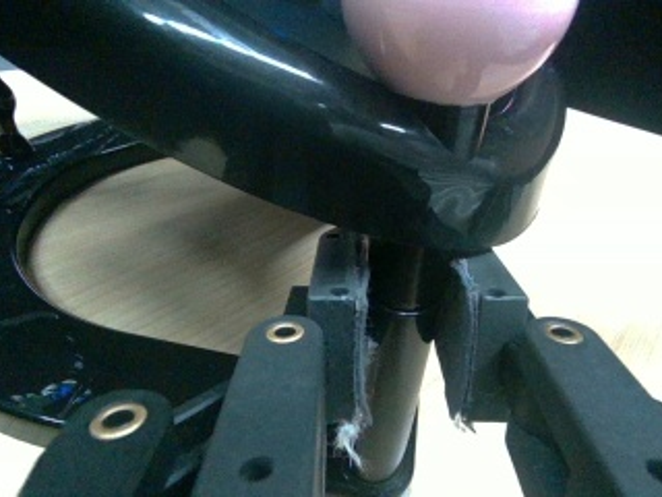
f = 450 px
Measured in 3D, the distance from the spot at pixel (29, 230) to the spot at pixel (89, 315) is 3.0 in.
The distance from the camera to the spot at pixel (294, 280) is 8.5 in.
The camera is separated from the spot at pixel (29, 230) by 9.1 in.
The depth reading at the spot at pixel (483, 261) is 3.3 in.
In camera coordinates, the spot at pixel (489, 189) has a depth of 2.9 in.
